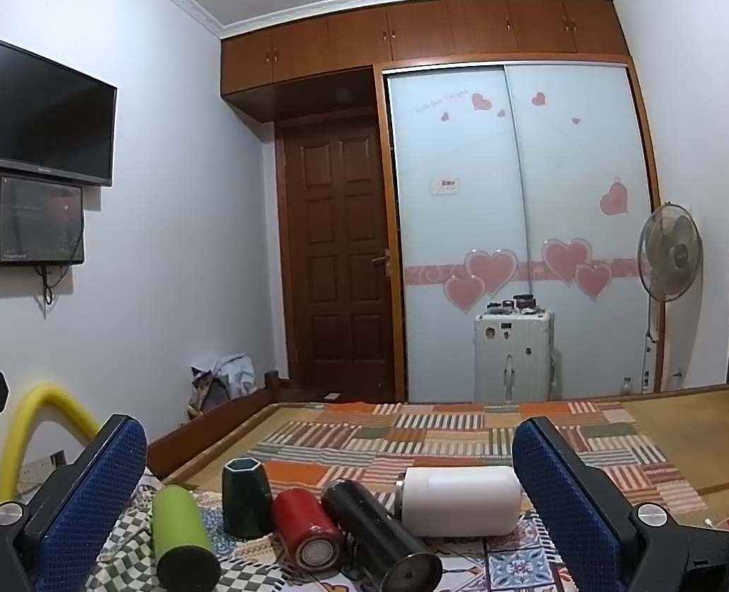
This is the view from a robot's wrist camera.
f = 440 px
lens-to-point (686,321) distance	6 ft.
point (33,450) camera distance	4 ft.
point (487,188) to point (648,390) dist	4 ft.
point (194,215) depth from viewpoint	7 ft.
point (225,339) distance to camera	8 ft.
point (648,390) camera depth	6 ft.
